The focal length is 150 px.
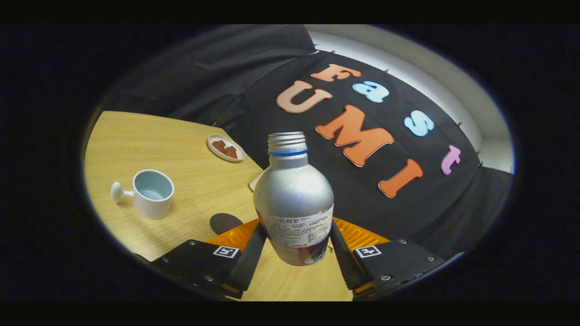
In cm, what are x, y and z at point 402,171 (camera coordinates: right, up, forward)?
(61.5, -1.5, 69.1)

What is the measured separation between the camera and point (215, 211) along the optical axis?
328mm

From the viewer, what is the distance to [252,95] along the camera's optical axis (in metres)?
0.859

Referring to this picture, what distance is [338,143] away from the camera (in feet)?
2.599

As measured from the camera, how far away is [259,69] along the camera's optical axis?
0.763 m

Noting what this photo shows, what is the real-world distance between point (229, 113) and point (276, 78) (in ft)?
1.373

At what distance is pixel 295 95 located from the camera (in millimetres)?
832

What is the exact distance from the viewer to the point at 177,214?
0.741 ft

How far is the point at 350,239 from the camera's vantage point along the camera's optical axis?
9.6cm

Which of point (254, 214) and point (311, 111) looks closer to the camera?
point (254, 214)

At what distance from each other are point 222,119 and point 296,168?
98.6 centimetres

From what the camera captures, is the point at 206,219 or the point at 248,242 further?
the point at 206,219

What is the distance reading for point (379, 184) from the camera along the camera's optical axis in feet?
2.402

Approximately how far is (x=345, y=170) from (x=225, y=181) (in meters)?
0.611

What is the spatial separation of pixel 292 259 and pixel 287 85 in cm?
102.6

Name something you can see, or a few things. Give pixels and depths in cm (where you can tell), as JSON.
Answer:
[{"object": "small dish", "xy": [226, 148], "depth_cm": 62.0}, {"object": "table", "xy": [181, 154], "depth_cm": 36.9}, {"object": "cup", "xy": [152, 193]}, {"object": "bottle", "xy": [294, 199], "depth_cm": 9.6}]

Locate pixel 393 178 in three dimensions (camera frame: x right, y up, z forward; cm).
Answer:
(55.6, -6.2, 70.8)

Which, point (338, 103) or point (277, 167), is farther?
point (338, 103)
